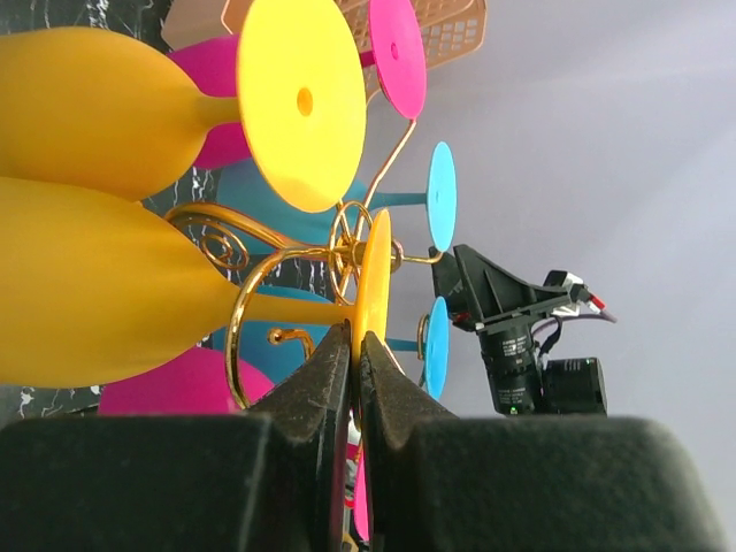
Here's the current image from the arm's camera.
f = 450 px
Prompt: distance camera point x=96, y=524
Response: Roughly 29 millimetres.

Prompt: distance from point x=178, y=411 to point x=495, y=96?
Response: Roughly 783 millimetres.

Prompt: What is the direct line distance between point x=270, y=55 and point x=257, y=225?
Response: Roughly 130 millimetres.

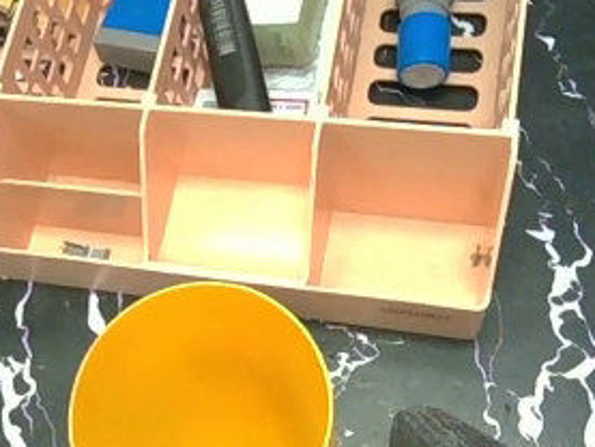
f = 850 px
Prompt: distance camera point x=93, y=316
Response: Roughly 443 millimetres.

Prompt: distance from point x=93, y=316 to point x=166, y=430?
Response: Roughly 150 millimetres.

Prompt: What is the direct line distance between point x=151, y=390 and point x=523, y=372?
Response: Roughly 198 millimetres.

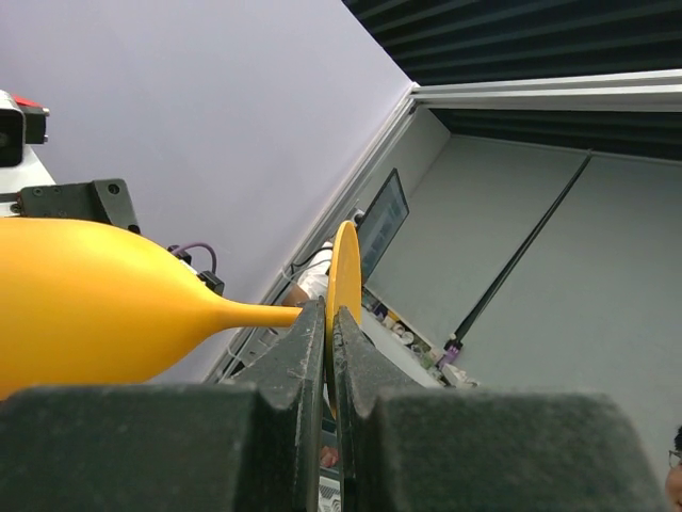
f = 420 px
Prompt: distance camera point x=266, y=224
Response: Roughly 858 millimetres.

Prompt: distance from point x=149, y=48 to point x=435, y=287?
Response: Roughly 2978 millimetres.

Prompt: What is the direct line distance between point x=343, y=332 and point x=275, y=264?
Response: Roughly 796 millimetres.

